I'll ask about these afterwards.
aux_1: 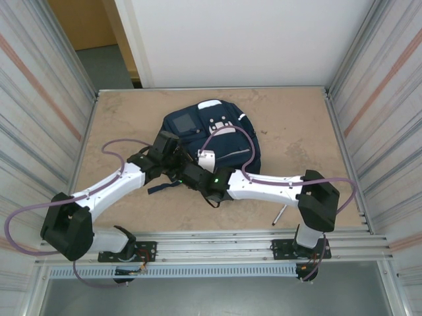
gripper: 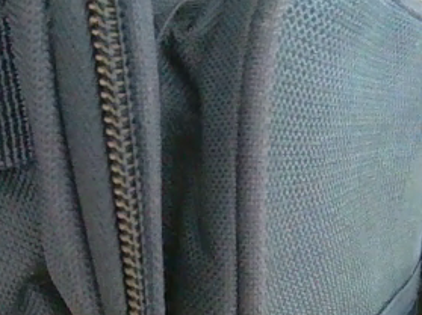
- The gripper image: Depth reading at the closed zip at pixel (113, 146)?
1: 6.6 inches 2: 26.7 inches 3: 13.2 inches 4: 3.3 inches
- 4
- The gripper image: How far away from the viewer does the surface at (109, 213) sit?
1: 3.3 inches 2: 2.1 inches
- 1
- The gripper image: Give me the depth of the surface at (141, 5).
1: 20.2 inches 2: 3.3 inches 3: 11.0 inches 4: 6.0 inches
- 2
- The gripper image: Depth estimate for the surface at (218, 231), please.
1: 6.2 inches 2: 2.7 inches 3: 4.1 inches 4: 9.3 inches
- 3
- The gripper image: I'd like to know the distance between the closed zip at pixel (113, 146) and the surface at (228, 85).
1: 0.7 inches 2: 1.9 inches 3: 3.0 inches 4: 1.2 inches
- 4
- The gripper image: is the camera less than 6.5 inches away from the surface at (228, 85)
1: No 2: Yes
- 2
